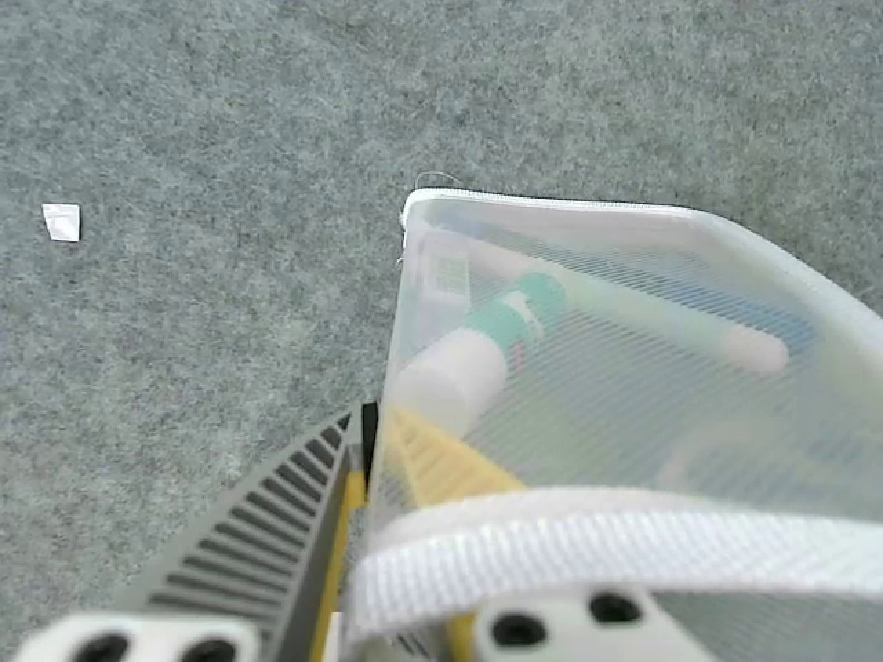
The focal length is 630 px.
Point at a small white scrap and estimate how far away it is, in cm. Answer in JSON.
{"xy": [61, 219], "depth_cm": 24.6}
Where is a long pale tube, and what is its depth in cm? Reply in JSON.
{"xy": [661, 324], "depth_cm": 20.3}
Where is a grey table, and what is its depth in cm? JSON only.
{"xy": [206, 138], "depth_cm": 25.0}
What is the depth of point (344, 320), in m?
0.261
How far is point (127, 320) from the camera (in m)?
0.251
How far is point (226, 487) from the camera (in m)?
0.259
